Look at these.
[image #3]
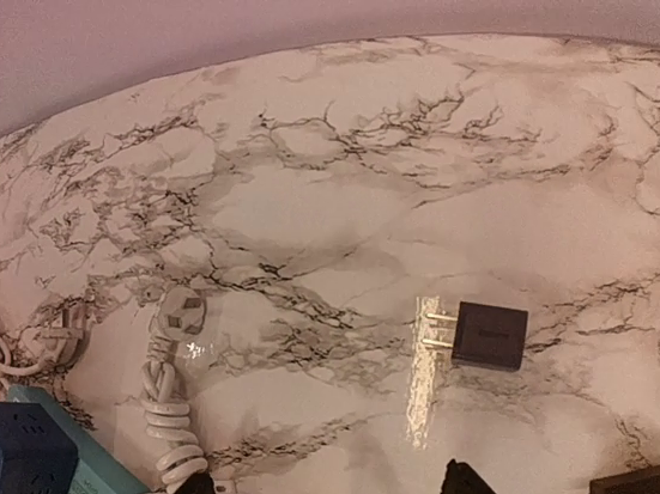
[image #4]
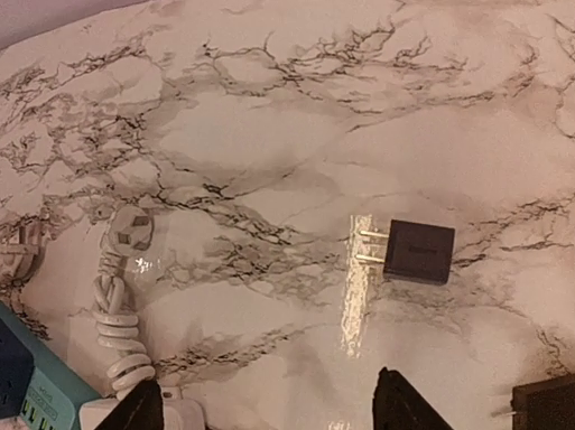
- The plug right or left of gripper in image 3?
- Right.
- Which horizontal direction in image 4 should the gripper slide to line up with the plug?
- Right.
